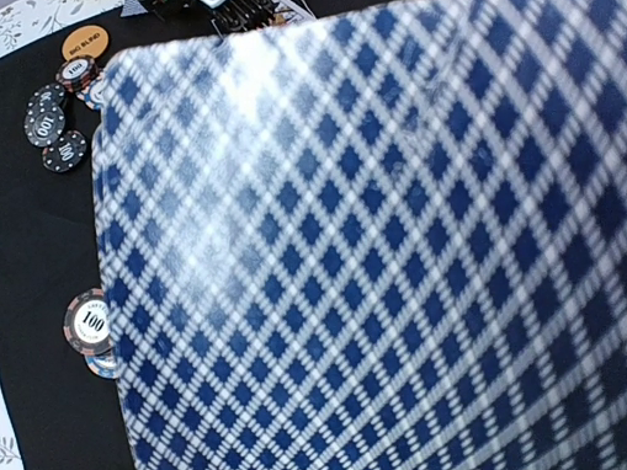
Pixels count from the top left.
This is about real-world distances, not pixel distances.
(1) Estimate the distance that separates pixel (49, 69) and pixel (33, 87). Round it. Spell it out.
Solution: one inch
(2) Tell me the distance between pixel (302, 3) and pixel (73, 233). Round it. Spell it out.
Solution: twelve inches
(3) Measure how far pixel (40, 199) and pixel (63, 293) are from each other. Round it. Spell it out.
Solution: three inches
